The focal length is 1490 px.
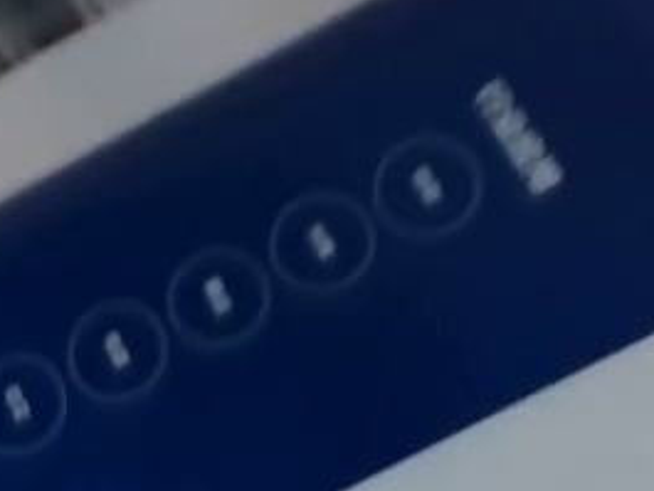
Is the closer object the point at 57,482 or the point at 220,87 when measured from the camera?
the point at 57,482

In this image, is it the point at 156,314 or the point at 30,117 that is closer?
the point at 156,314

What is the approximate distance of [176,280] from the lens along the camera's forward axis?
0.232m

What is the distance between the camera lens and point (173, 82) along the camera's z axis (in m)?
0.250

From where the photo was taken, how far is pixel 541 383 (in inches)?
8.58

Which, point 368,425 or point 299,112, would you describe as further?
point 299,112

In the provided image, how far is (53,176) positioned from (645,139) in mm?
93

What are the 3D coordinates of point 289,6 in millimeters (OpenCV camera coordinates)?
(-6, -39, 251)

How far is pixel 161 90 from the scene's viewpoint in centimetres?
25.0

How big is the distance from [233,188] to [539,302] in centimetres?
5.1

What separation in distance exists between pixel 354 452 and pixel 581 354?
0.116ft

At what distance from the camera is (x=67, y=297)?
0.234m

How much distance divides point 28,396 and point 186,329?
0.027 m

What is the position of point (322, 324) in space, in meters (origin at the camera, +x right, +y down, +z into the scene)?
(-0.001, 0.012, 0.226)

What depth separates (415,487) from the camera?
0.705ft

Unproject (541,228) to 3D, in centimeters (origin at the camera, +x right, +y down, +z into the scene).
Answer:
(3.2, -0.2, 22.6)

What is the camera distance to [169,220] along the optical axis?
236 millimetres

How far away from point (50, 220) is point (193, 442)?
4.5 cm

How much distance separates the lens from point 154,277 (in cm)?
23.3

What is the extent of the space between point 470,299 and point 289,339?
0.090 ft

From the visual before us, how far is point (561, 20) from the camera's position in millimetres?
239
